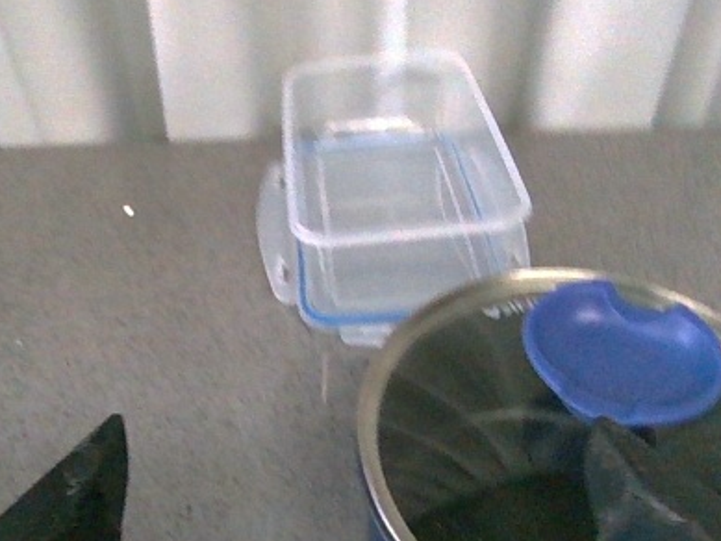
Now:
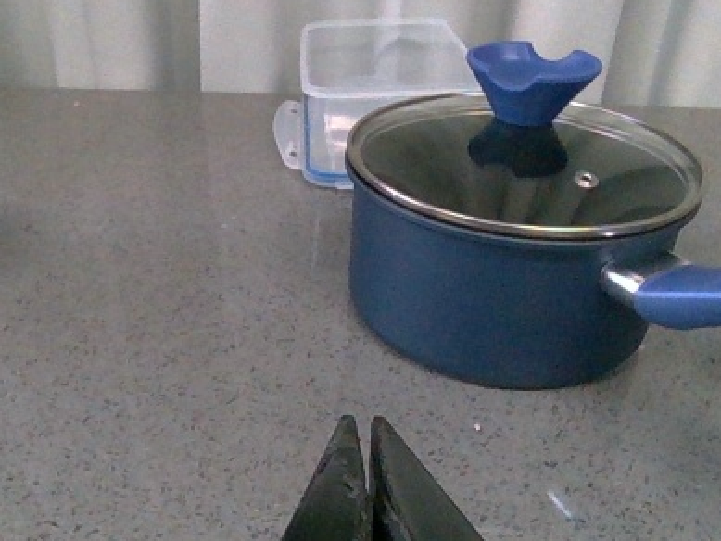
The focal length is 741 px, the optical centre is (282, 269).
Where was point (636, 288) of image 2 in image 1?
out of view
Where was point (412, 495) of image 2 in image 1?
on the gripper
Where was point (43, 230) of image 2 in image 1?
out of view
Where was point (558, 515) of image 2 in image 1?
out of view
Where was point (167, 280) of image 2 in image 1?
[140, 537]
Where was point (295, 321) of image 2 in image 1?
out of view
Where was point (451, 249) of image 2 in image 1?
out of view
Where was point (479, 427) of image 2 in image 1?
out of view
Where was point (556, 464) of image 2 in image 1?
out of view
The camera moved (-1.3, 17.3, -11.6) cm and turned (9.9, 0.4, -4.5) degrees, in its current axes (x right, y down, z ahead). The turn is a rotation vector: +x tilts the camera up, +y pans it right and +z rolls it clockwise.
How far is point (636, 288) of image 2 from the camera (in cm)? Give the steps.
In image 1: out of view, so can't triangulate
Estimated depth ≈ 29.9 cm
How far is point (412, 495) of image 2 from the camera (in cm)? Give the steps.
In image 1: it moves with the camera, so can't triangulate
Estimated depth ≈ 8.2 cm
